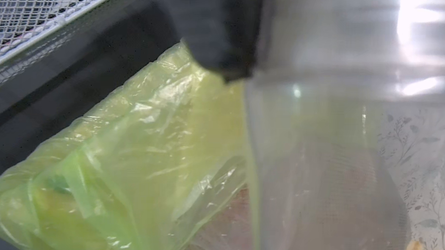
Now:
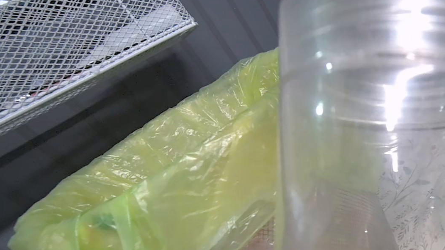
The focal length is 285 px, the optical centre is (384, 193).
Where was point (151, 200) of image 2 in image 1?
[105, 159]
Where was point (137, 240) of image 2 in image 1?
[96, 204]
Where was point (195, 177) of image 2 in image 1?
[153, 129]
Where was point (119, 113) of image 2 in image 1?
[103, 72]
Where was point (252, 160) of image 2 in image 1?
[221, 108]
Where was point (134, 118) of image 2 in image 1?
[120, 78]
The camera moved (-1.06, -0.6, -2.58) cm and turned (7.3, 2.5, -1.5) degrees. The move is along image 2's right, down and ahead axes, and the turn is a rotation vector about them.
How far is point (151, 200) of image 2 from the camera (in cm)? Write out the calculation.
Same point in image 1: (105, 159)
Lens distortion: small
Corrected for the turn = (105, 159) rotated by (-7.3, -2.5, 1.5) degrees = (83, 187)
Shift in x = 83 - 151 = -68 px
Pixels from centre = 83 - 384 = -301 px
Depth = (focal length * move right - pixels from centre * move ahead) / shift = (285 * (-1.06) - (-301) * (-2.58)) / (-68) = (-302.1 - 776.58) / (-68) = -1078.68 / (-68) = 15.9 cm
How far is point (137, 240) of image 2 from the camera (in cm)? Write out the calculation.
Same point in image 1: (96, 204)
Lens distortion: small
Corrected for the turn = (96, 204) rotated by (-7.3, -2.5, 1.5) degrees = (65, 234)
Shift in x = 65 - 137 = -72 px
Pixels from centre = 65 - 384 = -319 px
Depth = (focal length * move right - pixels from centre * move ahead) / shift = (285 * (-1.06) - (-319) * (-2.58)) / (-72) = (-302.1 - 823.02) / (-72) = -1125.12 / (-72) = 15.6 cm
